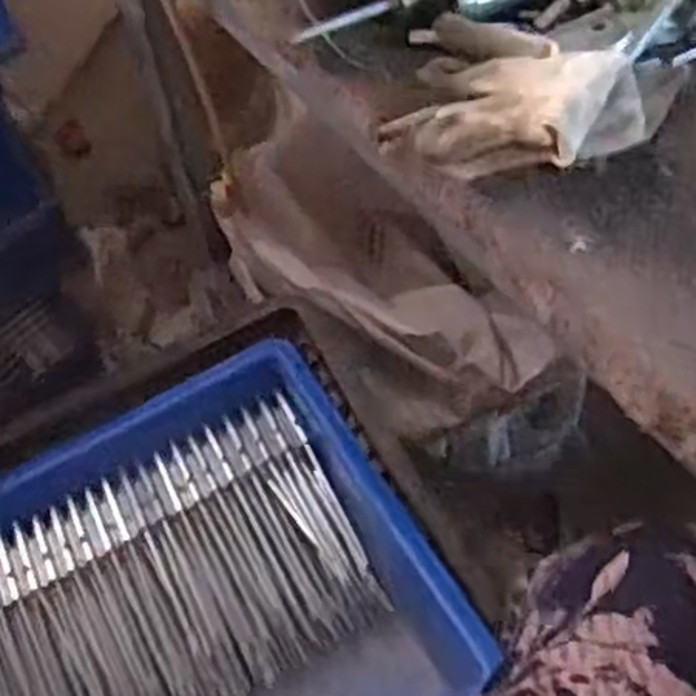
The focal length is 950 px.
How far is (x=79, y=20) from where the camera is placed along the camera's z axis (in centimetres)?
113.4

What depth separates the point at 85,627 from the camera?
0.596 meters

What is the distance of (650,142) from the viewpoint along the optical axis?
1.390ft

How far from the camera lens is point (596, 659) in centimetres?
42.1

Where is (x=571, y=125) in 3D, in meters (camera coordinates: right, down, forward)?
(0.087, -0.088, 0.374)

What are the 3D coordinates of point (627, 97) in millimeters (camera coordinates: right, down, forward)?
(114, -104, 395)

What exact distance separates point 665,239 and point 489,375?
0.378 meters

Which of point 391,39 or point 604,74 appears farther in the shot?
point 391,39

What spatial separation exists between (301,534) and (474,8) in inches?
13.44

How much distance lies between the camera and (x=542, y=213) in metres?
0.407

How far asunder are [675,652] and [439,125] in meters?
0.236

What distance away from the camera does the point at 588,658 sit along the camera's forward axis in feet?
1.388

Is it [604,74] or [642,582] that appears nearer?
[604,74]

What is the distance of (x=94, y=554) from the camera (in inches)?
23.13

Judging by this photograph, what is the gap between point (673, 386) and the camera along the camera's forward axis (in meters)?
0.367

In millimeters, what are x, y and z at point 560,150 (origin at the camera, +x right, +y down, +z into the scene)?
(84, -79, 378)

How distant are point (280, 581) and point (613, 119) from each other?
36.5 cm

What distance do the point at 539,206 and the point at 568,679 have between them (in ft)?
0.650

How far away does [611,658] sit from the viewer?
41.9 cm

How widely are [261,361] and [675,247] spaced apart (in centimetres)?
31.1
